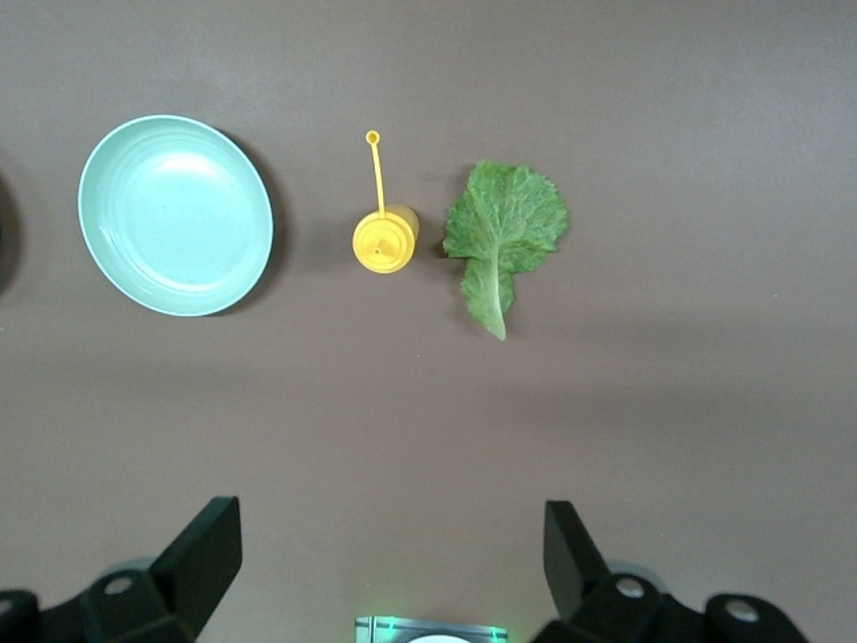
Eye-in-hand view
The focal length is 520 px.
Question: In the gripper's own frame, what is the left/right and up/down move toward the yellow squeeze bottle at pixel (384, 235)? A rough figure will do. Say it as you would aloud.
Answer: twenty-two millimetres left, then ninety-nine millimetres up

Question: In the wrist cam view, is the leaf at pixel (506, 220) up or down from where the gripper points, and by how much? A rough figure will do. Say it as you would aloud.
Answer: one hundred twenty millimetres up

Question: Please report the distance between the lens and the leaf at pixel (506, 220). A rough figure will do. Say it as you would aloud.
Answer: five hundred eleven millimetres

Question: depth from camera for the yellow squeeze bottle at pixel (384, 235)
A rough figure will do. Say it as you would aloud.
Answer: three hundred eighty-eight millimetres

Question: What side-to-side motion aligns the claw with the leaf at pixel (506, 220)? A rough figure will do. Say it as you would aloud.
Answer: eighty-eight millimetres right

